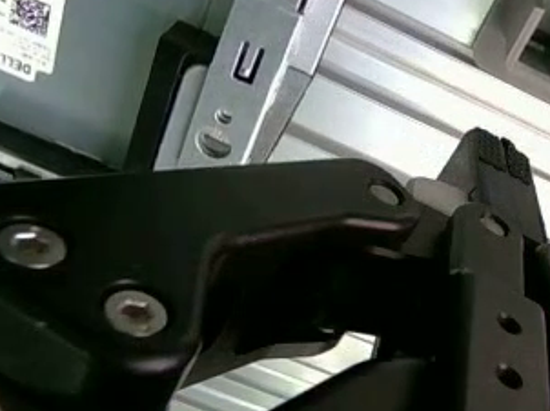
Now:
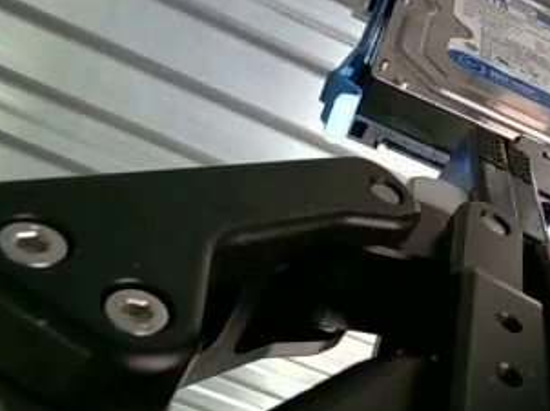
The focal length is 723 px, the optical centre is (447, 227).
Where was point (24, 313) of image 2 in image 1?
on the gripper
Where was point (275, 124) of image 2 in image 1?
hidden
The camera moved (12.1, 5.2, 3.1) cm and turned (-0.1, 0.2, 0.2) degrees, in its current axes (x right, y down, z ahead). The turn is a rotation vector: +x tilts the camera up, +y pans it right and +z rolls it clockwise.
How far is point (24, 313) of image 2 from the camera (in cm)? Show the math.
In image 1: it moves with the camera, so can't triangulate
Estimated depth ≈ 6.6 cm
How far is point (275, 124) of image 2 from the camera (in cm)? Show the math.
In image 1: hidden, so can't triangulate
Estimated depth ≈ 38.4 cm
